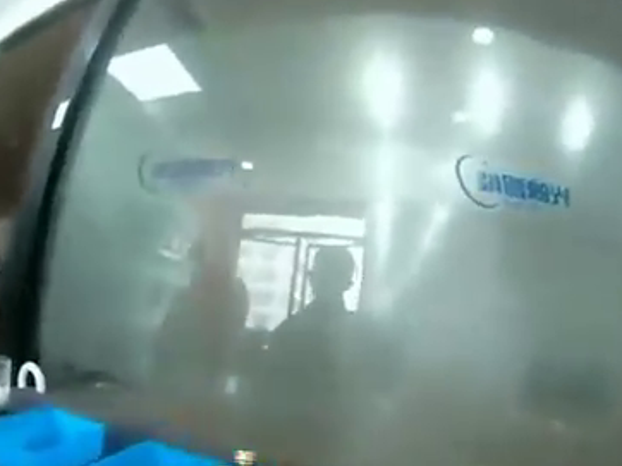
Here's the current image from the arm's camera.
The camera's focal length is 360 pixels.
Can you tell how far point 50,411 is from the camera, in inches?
15.6 in
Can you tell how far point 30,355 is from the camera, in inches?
26.9 in
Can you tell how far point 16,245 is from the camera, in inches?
28.3 in
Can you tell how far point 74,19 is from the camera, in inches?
42.7 in
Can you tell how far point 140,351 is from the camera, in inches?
25.0 in
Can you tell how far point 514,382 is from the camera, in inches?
20.3 in
